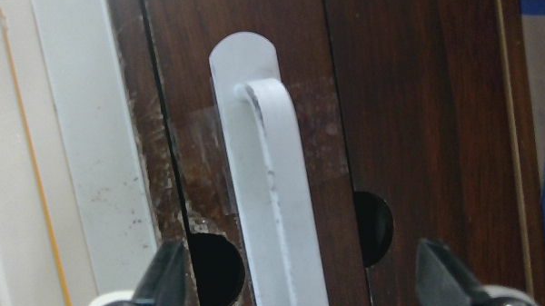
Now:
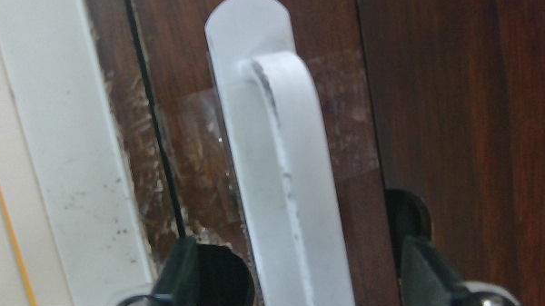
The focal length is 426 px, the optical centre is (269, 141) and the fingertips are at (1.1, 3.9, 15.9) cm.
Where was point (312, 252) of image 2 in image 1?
[291, 236]
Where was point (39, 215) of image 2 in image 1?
[71, 206]
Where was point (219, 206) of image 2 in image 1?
[217, 201]
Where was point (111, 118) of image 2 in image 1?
[132, 128]
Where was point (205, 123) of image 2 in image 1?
[207, 134]
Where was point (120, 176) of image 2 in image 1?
[137, 175]
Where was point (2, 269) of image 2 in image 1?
[40, 251]
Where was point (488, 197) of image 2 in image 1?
[441, 200]
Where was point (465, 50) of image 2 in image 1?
[419, 78]
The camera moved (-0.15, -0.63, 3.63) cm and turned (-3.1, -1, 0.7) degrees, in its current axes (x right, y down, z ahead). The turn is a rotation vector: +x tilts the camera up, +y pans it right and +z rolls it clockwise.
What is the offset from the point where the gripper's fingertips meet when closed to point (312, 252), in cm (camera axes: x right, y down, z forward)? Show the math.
Match in image 1: (291, 236)
Lens distortion: small
Without the rotation = (291, 236) rotated by (3.1, 1, -0.7) degrees = (299, 212)
Disparity in y = 212 - 252 = -40 px
Pixels from centre = 212 - 141 = 71 px
Depth = (focal length * move down - pixels from centre * move ahead) / disparity = (426 * (-0.63) - 71 * 3.63) / (-40) = (-268.38 - 257.73) / (-40) = -526.11 / (-40) = 13.2 cm
Right of the camera = (x - centre x) * depth / focal length = (312 - 269) * 13.2 / 426 = 1.3 cm
Down from the camera = (y - centre y) * depth / focal length = (252 - 141) * 13.2 / 426 = 3.4 cm
Offset = (right, down, depth) - fingertips = (1.3, 3.4, 13.2) - (1.1, 3.9, 15.9) = (0.2, -0.5, -2.7) cm
If I closed now, would that point be between the fingertips? maybe
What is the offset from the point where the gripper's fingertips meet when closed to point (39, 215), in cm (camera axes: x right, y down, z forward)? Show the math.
Match in image 1: (71, 206)
Lens distortion: small
Without the rotation = (71, 206) rotated by (3.1, 1, -0.7) degrees = (82, 184)
Disparity in x = 82 - 39 = 43 px
Pixels from centre = 82 - 269 = -187 px
Depth = (focal length * move right - pixels from centre * move ahead) / disparity = (426 * (-0.15) - (-187) * 3.63) / 43 = (-63.9 - (-678.81)) / 43 = 614.91 / 43 = 14.3 cm
Right of the camera = (x - centre x) * depth / focal length = (39 - 269) * 14.3 / 426 = -7.7 cm
Down from the camera = (y - centre y) * depth / focal length = (215 - 141) * 14.3 / 426 = 2.5 cm
Offset = (right, down, depth) - fingertips = (-7.7, 2.5, 14.3) - (1.1, 3.9, 15.9) = (-8.8, -1.4, -1.6) cm
If I closed now, would that point be between the fingertips? no
